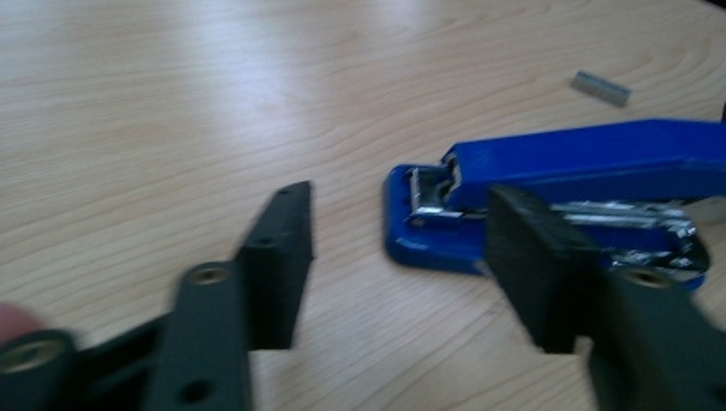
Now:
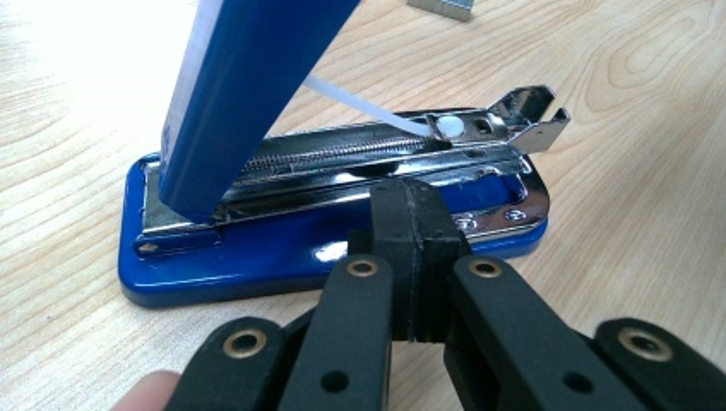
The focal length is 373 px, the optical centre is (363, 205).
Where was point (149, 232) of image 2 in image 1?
[423, 211]
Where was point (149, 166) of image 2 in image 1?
[408, 170]
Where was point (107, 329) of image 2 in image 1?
[373, 269]
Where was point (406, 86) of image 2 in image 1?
hidden
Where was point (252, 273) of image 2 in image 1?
[478, 254]
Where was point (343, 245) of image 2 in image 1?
hidden
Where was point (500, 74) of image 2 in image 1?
hidden
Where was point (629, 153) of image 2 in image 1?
out of view
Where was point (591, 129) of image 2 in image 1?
out of view
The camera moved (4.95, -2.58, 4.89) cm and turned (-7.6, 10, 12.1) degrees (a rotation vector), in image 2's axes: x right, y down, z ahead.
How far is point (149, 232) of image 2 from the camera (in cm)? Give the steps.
In image 1: (423, 211)
Lens distortion: small
Without the rotation = (423, 211) rotated by (7.6, -10, -12.1) degrees = (353, 156)
Disparity in x = 353 − 149 = 204 px
Pixels from centre = 353 − 363 = -10 px
Depth = (focal length × move right − pixels from centre × move ahead) ÷ disparity = (373 × 4.95 − (-10) × 4.89) ÷ 204 = (1846.35 − (-48.9)) ÷ 204 = 1895.25 ÷ 204 = 9.3 cm
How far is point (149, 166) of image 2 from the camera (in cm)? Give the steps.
In image 1: (408, 170)
Lens distortion: small
Without the rotation = (408, 170) rotated by (7.6, -10, -12.1) degrees = (330, 118)
Disparity in x = 330 − 149 = 181 px
Pixels from centre = 330 − 363 = -33 px
Depth = (focal length × move right − pixels from centre × move ahead) ÷ disparity = (373 × 4.95 − (-33) × 4.89) ÷ 181 = (1846.35 − (-161.37)) ÷ 181 = 2007.72 ÷ 181 = 11.1 cm
